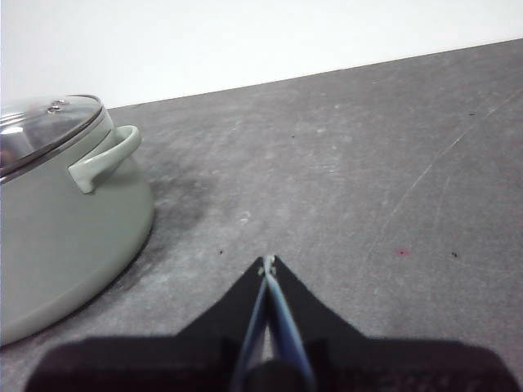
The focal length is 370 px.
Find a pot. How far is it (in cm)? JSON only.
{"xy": [75, 192], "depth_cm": 28.2}
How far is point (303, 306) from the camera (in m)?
0.09
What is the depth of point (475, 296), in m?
0.24
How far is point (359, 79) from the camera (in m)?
0.66
